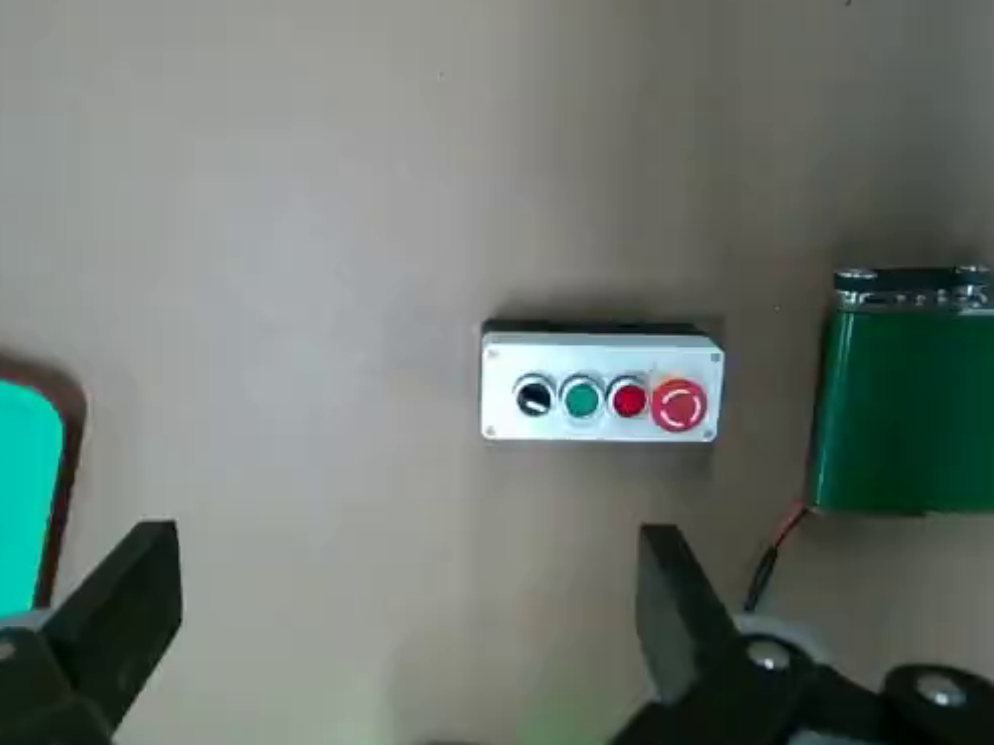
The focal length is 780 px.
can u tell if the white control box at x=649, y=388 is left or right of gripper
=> Hmm, right.
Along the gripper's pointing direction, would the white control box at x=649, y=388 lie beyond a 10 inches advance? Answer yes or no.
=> yes
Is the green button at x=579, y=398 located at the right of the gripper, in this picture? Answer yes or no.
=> yes
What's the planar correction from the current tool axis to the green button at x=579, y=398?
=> The alignment correction needed for the green button at x=579, y=398 in the tool frame is 88 millimetres to the right and 78 millimetres down.
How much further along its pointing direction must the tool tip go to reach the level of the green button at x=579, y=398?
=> 383 millimetres along the approach axis.
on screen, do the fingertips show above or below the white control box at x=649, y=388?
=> The fingertips appear below the white control box at x=649, y=388 in the frame.
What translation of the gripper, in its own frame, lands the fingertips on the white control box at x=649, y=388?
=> Move 138 millimetres to the right, 72 millimetres down and 389 millimetres forward.
